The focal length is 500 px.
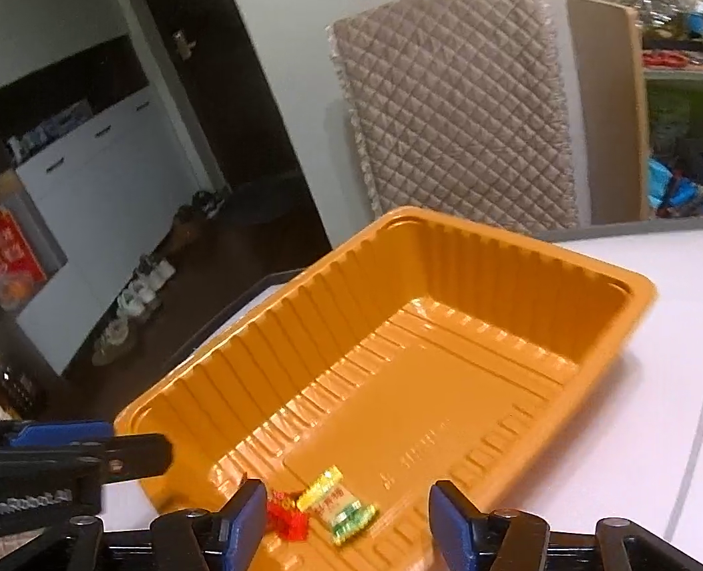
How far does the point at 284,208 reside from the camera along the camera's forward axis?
8.500 ft

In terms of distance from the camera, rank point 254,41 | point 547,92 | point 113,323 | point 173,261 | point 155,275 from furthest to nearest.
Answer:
point 173,261 → point 155,275 → point 113,323 → point 254,41 → point 547,92

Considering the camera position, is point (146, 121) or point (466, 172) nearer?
point (466, 172)

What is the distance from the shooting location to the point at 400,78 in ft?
2.999

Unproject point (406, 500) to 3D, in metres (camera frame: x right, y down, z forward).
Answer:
(0.031, 0.116, 0.253)

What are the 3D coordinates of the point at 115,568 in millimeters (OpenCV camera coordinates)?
(-45, 51, 74)

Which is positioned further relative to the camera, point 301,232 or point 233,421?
point 301,232

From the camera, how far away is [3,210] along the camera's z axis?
1.735m

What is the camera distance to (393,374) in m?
0.338

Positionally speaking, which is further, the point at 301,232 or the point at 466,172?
the point at 301,232

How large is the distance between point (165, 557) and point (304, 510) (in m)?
0.207

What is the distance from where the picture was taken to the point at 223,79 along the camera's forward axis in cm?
270.7

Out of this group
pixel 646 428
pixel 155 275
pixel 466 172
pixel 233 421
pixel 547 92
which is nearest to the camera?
pixel 646 428

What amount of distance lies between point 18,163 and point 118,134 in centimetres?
65.3

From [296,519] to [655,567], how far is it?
222 mm

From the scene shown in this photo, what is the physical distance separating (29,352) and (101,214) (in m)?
0.754

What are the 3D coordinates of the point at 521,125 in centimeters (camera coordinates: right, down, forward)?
(32.8, -32.3, 90.6)

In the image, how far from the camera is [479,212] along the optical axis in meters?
1.022

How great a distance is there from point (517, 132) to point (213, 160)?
8.119 feet

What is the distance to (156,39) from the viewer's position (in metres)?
2.565

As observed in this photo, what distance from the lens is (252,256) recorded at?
2267mm

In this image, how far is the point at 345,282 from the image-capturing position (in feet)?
1.189

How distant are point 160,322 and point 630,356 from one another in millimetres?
2038
